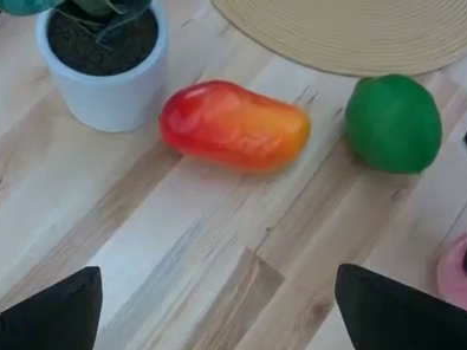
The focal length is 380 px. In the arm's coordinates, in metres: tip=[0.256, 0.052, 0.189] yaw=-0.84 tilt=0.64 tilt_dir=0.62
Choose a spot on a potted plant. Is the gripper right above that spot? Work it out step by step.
Potted plant: at (101, 36)
Going straight down, the gripper lands at: (177, 313)
Offset right in the picture ≈ -0.058 m
Offset up in the picture ≈ 0.178 m
Picture right, in the arm's axes = (cos(yaw), sin(yaw)) = (cos(-0.84), sin(-0.84)) = (0.667, -0.745)
Picture up, in the arm's axes = (-sin(yaw), cos(yaw)) = (0.745, 0.667)
Move = offset right × picture right + offset up × picture up = -0.058 × (0.667, -0.745) + 0.178 × (0.745, 0.667) = (0.094, 0.162) m
New position = tip + move = (0.256, 0.052) + (0.094, 0.162) = (0.350, 0.214) m
Distance to move = √(0.094² + 0.162²) = 0.187 m
Lined up (within 0.02 m)? 0.187 ≥ 0.02, so no
